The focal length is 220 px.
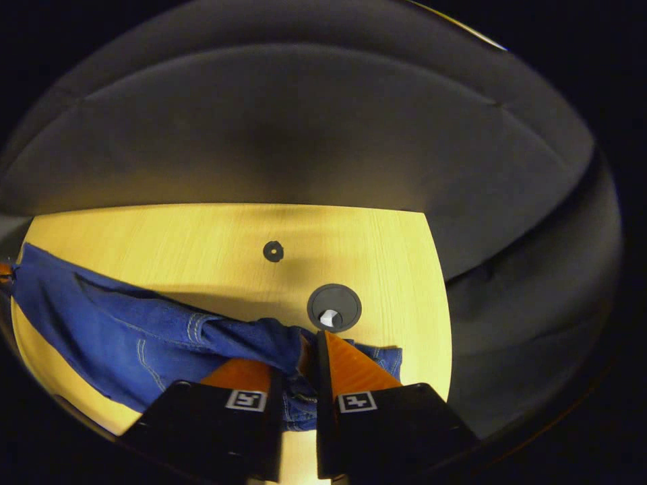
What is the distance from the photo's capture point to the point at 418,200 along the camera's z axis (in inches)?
8.49

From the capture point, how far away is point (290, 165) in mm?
169

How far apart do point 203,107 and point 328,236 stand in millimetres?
176

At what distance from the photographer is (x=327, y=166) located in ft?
0.562

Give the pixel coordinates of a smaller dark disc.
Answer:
(273,251)

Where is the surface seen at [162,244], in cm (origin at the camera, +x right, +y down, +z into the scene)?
(-17.4, 0.2, 18.9)

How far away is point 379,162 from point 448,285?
0.509 meters

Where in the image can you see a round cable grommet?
(334,307)

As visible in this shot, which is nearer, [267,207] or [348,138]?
[348,138]

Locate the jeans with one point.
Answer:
(136, 337)

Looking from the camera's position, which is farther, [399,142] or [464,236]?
[464,236]

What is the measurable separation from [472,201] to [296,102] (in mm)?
219

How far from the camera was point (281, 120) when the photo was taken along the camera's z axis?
12.2 cm

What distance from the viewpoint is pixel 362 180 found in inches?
7.48

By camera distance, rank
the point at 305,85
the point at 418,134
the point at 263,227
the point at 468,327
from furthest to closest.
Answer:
the point at 468,327, the point at 263,227, the point at 418,134, the point at 305,85

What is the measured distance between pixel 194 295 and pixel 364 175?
0.200 m

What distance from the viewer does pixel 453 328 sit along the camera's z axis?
0.492 m

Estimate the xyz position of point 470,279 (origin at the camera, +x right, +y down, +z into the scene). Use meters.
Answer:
(0.375, 0.102, 0.451)

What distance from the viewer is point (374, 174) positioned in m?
0.179

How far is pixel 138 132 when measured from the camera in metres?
0.102
